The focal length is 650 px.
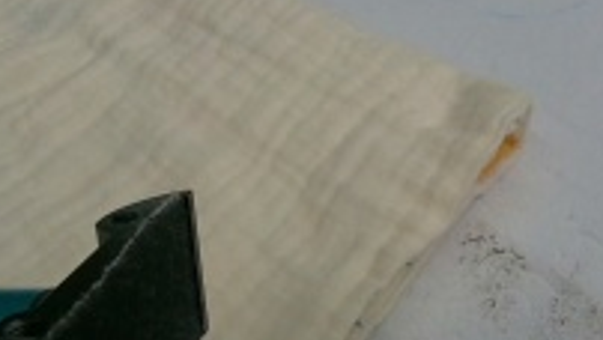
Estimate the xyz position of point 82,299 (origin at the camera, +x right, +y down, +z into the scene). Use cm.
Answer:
(-2.3, 1.4, 7.4)

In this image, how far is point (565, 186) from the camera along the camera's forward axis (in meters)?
0.175

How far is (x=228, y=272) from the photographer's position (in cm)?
16.8

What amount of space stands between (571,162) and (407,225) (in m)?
0.055

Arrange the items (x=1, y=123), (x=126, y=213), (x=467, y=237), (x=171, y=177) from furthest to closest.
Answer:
(x=1, y=123) > (x=171, y=177) > (x=467, y=237) > (x=126, y=213)

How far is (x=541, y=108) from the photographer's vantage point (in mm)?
195

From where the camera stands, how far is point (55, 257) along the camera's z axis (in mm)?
177

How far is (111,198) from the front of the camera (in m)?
0.188

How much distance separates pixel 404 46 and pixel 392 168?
0.185 feet

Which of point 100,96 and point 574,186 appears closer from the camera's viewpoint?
point 574,186

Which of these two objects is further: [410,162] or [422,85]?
[422,85]

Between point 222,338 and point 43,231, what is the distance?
6.1 cm

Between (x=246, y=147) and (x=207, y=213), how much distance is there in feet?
0.083

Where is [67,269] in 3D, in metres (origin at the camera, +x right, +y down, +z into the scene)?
(-0.059, 0.026, 0.174)

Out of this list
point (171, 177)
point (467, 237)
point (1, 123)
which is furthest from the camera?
point (1, 123)

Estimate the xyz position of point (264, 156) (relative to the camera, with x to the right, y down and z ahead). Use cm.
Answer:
(-1.0, -0.4, 19.4)

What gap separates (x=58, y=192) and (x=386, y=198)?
9.2cm

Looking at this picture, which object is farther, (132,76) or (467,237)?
(132,76)

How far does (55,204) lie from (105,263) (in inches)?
4.62

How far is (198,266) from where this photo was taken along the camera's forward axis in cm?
10.6

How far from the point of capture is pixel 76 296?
0.243ft

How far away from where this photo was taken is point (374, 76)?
0.212 m

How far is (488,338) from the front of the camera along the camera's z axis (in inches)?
5.82
